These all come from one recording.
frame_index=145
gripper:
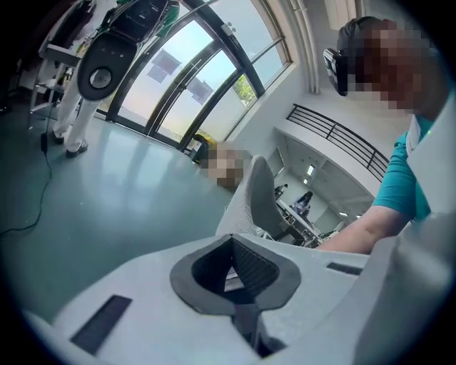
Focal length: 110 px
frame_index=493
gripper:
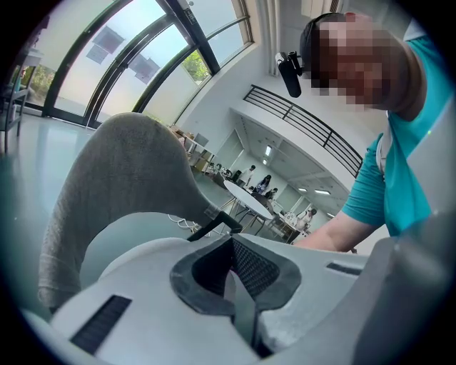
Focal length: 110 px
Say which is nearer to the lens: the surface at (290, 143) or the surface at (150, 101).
surface at (150, 101)
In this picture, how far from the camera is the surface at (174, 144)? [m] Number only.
0.29
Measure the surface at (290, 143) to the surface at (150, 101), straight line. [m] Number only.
3.58
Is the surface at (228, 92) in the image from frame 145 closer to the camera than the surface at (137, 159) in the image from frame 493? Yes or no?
No.
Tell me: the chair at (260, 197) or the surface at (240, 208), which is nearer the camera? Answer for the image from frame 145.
surface at (240, 208)
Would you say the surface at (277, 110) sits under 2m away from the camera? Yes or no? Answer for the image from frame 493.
No.
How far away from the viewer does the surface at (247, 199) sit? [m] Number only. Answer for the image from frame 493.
0.80
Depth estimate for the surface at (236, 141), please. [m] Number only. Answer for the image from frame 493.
5.58
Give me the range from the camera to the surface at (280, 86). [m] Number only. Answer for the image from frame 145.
2.27
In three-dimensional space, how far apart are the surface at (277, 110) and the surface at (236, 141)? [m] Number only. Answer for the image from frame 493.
3.00
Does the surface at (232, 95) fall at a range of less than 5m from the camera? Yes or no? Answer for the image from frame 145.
Yes.
